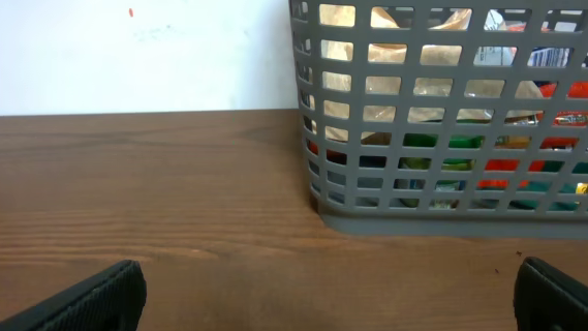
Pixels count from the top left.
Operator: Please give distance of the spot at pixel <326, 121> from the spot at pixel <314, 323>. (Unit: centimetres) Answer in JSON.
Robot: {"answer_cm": 15.8}
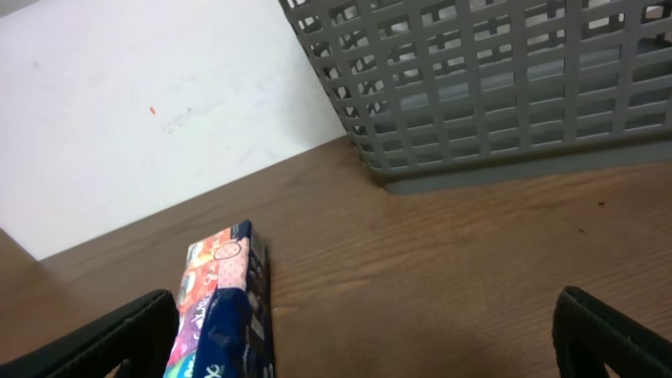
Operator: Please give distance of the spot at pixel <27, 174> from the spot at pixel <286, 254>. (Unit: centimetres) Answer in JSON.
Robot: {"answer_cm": 49.7}
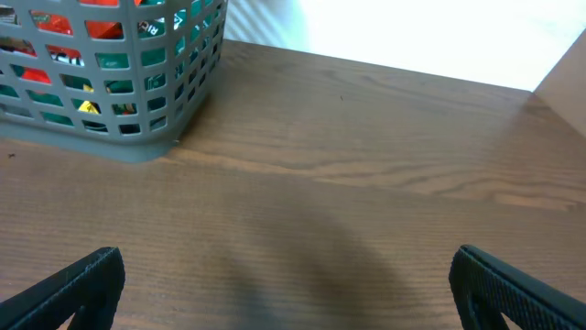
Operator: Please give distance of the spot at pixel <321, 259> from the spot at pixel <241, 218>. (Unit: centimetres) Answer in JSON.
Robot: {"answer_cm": 8.3}
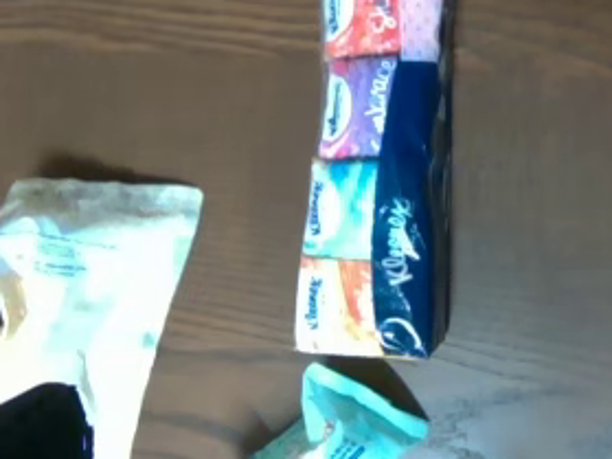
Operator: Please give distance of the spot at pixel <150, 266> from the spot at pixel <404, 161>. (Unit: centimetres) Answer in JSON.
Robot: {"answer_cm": 18.8}
